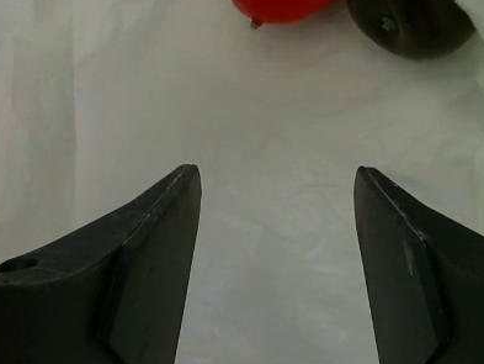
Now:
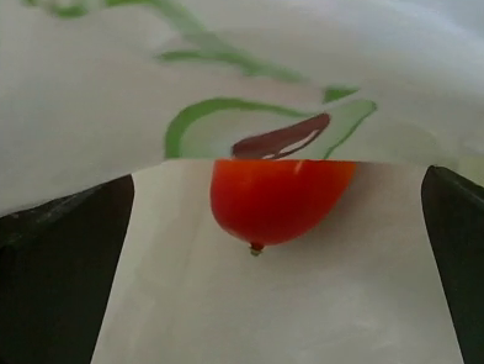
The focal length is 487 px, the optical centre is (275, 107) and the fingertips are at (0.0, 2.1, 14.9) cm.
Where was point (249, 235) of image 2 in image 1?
[253, 11]
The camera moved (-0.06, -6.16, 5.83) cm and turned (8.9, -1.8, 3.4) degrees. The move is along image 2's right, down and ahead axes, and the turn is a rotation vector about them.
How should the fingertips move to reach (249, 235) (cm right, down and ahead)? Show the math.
Match in image 1: (253, 11)
Lens distortion: small
Without the rotation = (253, 11) rotated by (-8.9, 1.8, -3.4) degrees = (265, 89)
Parallax in y = 89 - 235 = -146 px
Pixels from centre = 89 - 107 = -18 px
Depth = (focal length * move down - pixels from centre * move ahead) / parallax = (487 * (-6.16) - (-18) * 5.83) / (-146) = (-2999.92 - (-104.94)) / (-146) = -2894.98 / (-146) = 19.8 cm
Right of the camera = (x - centre x) * depth / focal length = (249 - 275) * 19.8 / 487 = -1.1 cm
Down from the camera = (y - centre y) * depth / focal length = (235 - 107) * 19.8 / 487 = 5.2 cm
Offset = (right, down, depth) - fingertips = (-1.1, 5.2, 19.8) - (0.0, 2.1, 14.9) = (-1.1, 3.1, 4.9) cm
Between the fingers? no
